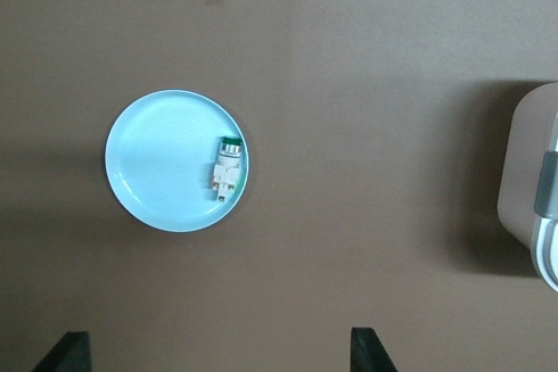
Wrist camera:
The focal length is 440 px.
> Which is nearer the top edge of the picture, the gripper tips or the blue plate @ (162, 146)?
the blue plate @ (162, 146)
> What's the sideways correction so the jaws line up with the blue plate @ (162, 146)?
left 10.6 cm
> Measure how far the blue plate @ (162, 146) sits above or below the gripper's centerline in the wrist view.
up 6.1 cm
